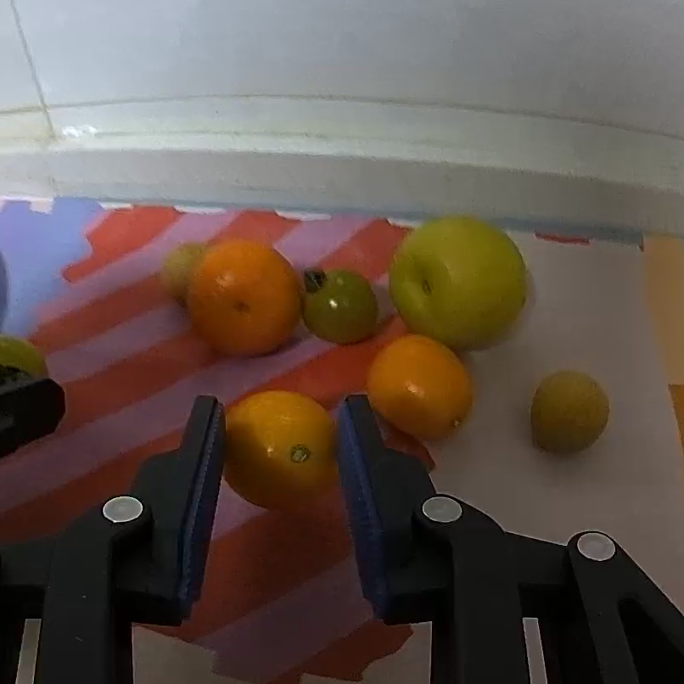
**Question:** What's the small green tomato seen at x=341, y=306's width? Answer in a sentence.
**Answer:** Measured across, the small green tomato seen at x=341, y=306 comes to 28mm.

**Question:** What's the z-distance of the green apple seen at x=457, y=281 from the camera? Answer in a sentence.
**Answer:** The z-distance from the camera to the green apple seen at x=457, y=281 is 163mm.

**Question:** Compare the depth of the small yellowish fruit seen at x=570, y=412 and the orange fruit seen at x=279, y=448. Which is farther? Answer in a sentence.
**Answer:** Of the small yellowish fruit seen at x=570, y=412 and the orange fruit seen at x=279, y=448, the one with the larger depth is the small yellowish fruit.

